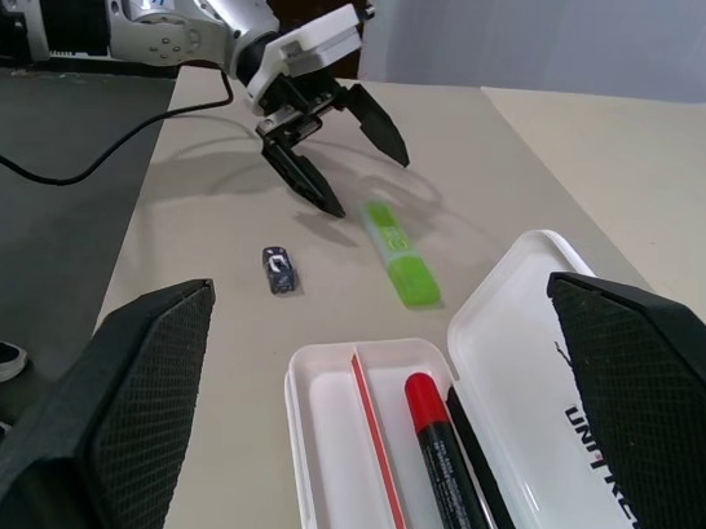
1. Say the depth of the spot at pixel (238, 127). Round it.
50 cm
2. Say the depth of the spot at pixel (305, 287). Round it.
34 cm
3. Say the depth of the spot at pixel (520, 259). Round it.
26 cm
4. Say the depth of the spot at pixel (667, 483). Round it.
7 cm
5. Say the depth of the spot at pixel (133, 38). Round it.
33 cm
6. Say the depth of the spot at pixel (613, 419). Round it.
8 cm
